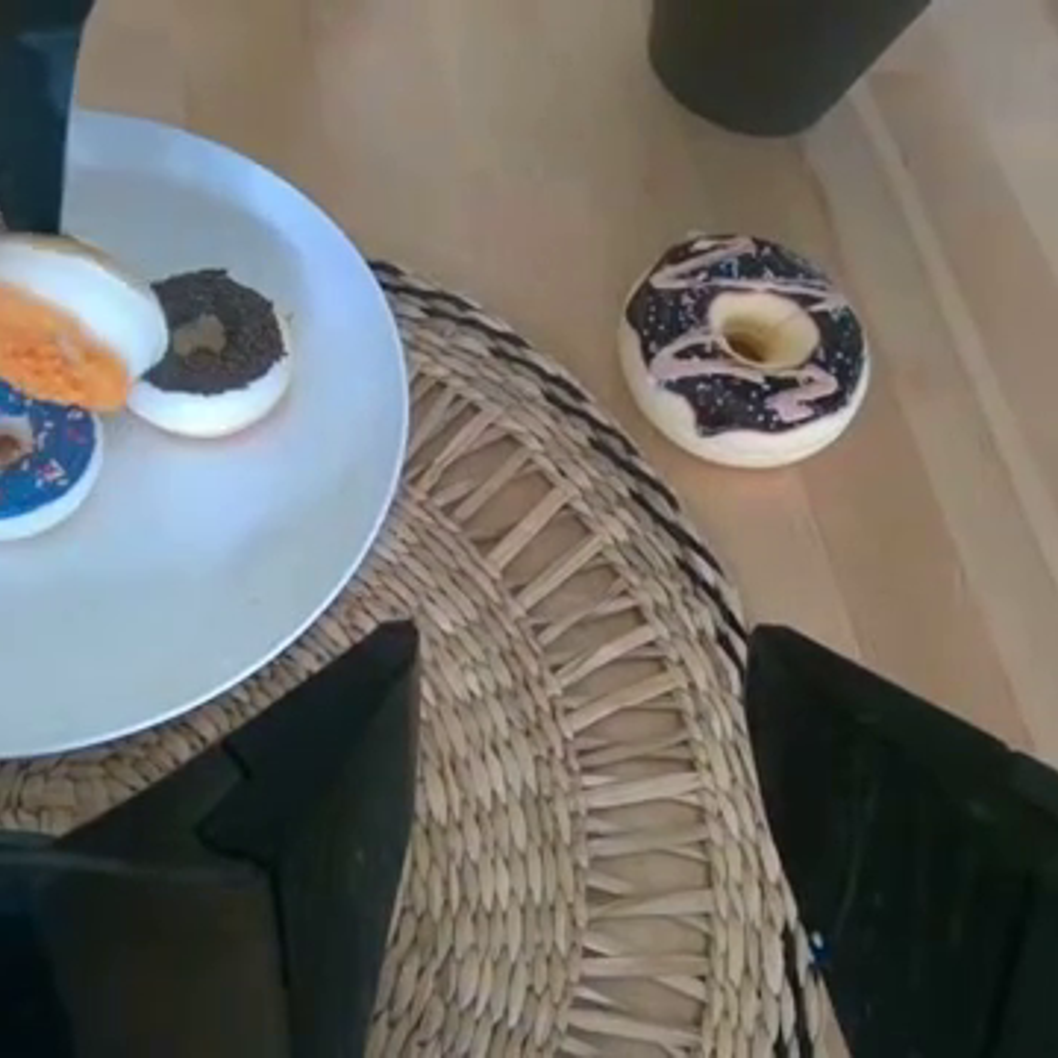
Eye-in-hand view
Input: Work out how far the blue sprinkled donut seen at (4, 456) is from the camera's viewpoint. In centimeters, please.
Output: 24.4 centimeters.
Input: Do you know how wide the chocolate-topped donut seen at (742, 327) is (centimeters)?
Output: 7.8 centimeters.
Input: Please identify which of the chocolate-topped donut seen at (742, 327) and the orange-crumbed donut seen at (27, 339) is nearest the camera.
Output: The orange-crumbed donut.
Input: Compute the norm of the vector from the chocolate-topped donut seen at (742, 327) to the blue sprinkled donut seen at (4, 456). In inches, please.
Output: 8.7 inches.
